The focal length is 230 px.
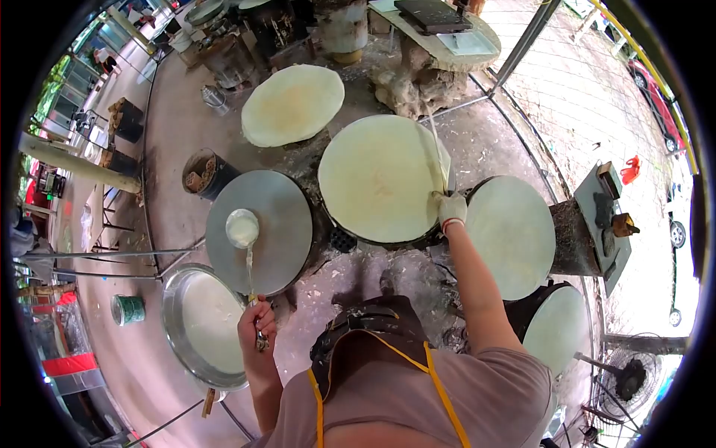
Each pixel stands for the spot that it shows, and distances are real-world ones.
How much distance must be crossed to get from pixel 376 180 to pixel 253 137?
462mm

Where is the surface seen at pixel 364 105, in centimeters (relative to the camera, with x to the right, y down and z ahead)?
(3.4, -95.8, 161.1)

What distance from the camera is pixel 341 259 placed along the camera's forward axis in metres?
1.443

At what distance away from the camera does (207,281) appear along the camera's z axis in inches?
30.81

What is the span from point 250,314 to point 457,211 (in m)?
0.500

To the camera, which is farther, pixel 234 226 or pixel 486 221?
pixel 486 221

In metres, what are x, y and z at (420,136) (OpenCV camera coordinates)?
(0.182, -0.276, 0.641)

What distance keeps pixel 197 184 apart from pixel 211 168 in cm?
13.5

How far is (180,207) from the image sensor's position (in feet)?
5.328

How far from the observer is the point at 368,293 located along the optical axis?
140.8 centimetres

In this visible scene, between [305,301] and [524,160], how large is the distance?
6.710 feet

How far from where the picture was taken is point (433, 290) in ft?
4.580

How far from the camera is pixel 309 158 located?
3.283 feet

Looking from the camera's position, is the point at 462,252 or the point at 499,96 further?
the point at 499,96

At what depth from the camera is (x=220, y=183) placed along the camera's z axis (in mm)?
1160

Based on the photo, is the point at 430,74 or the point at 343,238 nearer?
the point at 343,238

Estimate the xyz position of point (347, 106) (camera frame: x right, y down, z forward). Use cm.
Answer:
(-9.9, -94.4, 161.8)

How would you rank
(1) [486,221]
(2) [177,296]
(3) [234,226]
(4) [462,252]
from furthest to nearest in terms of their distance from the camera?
(2) [177,296] → (1) [486,221] → (3) [234,226] → (4) [462,252]

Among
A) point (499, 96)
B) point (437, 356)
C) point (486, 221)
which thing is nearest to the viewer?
point (437, 356)

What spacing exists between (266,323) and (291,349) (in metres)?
1.309

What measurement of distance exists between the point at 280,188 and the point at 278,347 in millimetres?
1262

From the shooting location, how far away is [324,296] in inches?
56.08

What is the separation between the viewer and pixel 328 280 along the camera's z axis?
142.9 cm
